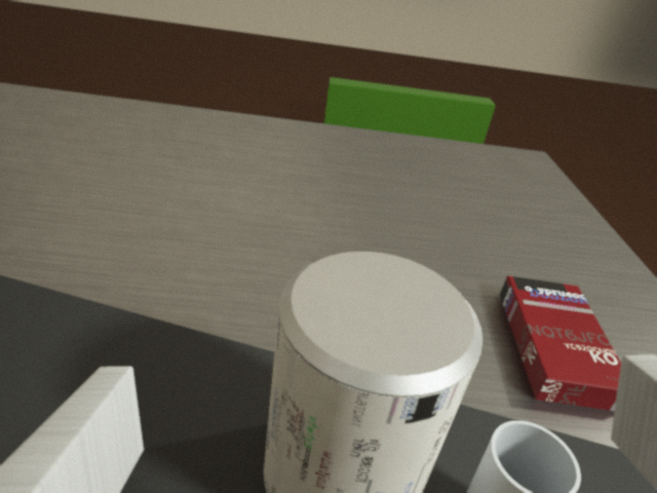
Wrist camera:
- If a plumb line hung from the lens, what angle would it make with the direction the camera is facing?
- About 56°
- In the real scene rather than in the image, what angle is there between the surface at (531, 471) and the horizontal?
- About 89°
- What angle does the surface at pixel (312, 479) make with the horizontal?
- About 90°
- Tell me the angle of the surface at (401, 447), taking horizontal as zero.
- About 90°
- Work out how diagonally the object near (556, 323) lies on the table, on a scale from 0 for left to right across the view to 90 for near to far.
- About 86°
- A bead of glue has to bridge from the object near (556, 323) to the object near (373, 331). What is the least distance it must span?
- About 9.5 centimeters
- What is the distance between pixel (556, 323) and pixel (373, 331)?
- About 21.3 centimeters
